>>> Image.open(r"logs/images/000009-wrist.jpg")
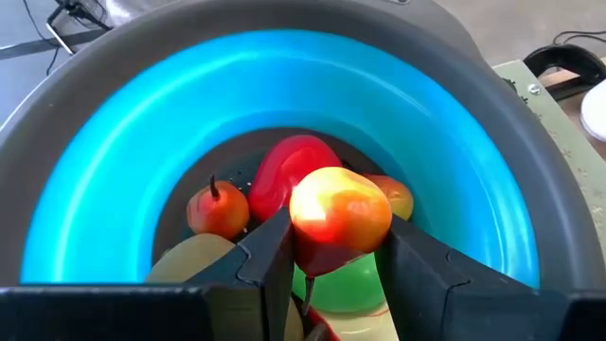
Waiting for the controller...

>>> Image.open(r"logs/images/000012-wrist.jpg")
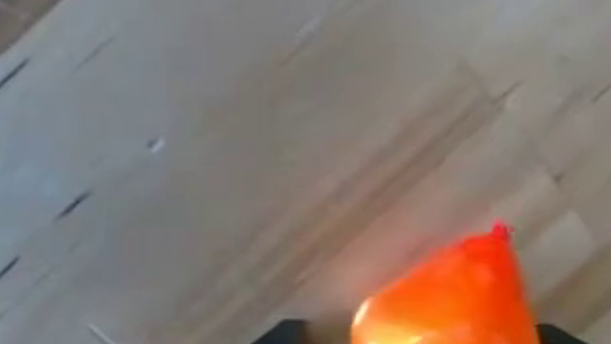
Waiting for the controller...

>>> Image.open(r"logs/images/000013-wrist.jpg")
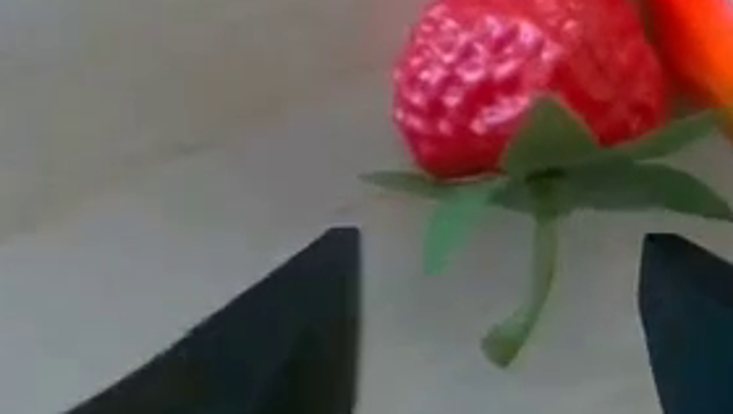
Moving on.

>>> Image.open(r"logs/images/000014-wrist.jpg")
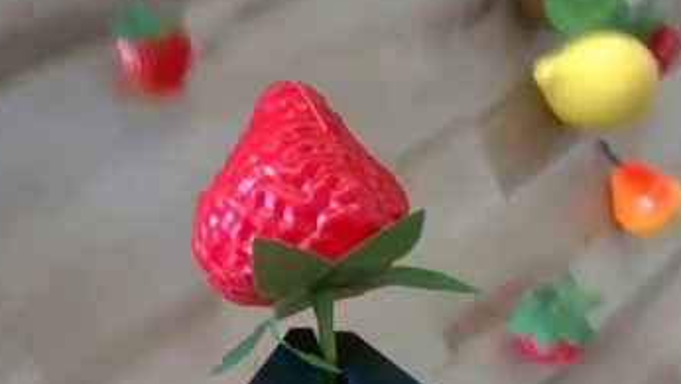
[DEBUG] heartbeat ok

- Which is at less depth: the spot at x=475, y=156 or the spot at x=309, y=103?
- the spot at x=309, y=103
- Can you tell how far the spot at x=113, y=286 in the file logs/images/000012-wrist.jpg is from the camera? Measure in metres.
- 0.103 m
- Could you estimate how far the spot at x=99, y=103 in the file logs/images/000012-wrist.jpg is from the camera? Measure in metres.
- 0.100 m
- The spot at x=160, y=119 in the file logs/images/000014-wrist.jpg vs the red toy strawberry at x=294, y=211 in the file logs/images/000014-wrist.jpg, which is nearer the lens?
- the red toy strawberry at x=294, y=211 in the file logs/images/000014-wrist.jpg
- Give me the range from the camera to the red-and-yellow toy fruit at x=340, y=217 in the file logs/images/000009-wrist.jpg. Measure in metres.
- 0.079 m
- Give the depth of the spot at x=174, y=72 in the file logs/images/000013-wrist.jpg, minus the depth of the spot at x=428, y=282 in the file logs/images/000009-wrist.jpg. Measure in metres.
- 0.044 m
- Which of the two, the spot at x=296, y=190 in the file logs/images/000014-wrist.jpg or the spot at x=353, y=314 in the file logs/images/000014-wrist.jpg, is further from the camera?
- the spot at x=353, y=314 in the file logs/images/000014-wrist.jpg
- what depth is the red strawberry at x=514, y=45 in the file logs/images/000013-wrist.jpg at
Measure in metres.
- 0.085 m
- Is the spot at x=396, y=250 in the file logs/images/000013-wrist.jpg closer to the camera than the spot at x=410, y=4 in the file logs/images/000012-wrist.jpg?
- no
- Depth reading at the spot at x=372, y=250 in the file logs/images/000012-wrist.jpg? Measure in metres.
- 0.104 m
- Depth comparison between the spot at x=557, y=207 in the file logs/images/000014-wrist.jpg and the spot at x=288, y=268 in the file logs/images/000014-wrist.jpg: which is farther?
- the spot at x=557, y=207 in the file logs/images/000014-wrist.jpg
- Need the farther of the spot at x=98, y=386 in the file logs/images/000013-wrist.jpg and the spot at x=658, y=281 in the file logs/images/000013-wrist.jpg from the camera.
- the spot at x=98, y=386 in the file logs/images/000013-wrist.jpg
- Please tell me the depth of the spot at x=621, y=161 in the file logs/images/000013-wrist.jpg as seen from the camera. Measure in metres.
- 0.089 m
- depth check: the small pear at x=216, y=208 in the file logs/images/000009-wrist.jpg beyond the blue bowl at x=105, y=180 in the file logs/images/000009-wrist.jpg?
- yes
